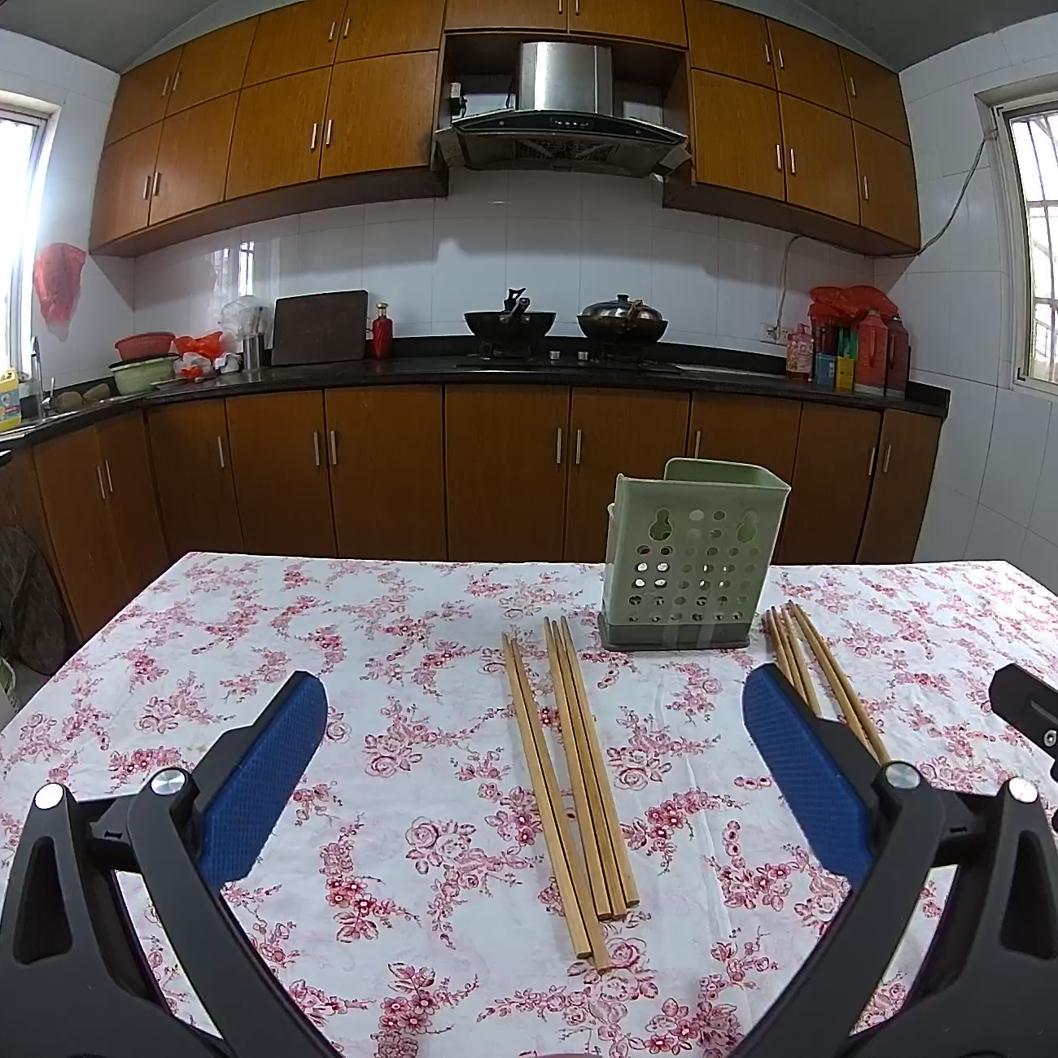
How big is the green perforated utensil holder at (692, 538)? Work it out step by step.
True span ≈ 15.4 cm
Edge pixels: (685, 648), (703, 460)
Span in pixels = sqrt((703 - 685)^2 + (648 - 460)^2) = 189 px
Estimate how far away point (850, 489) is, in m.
1.593
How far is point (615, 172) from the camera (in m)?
1.644
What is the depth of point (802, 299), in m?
1.866
